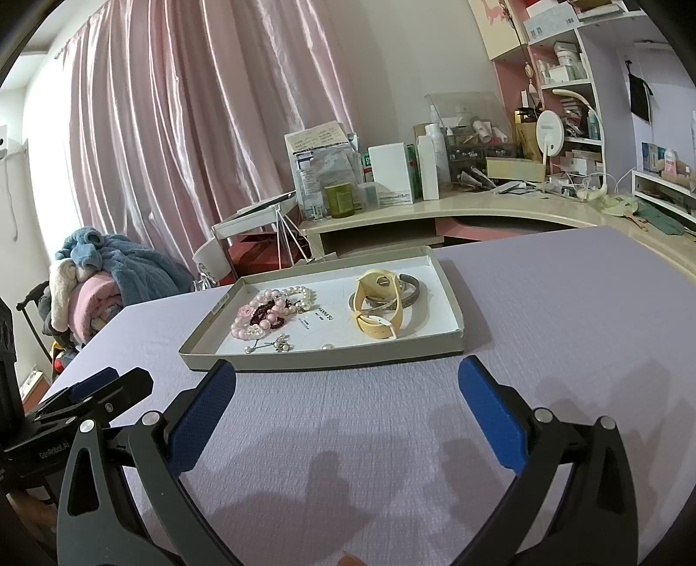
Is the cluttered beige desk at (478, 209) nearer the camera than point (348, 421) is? no
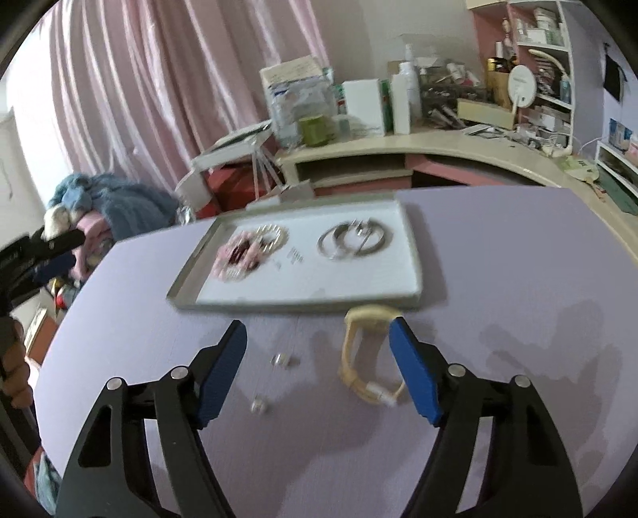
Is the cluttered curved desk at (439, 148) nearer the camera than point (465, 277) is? no
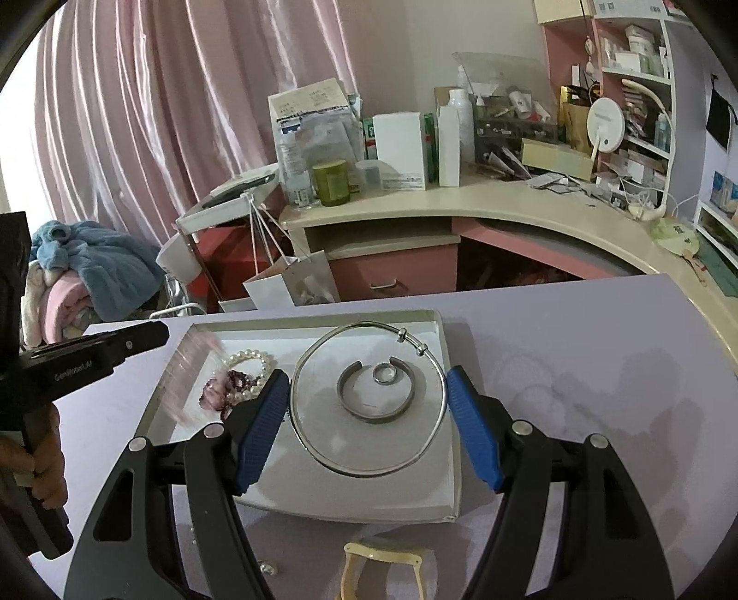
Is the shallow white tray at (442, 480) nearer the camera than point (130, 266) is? yes
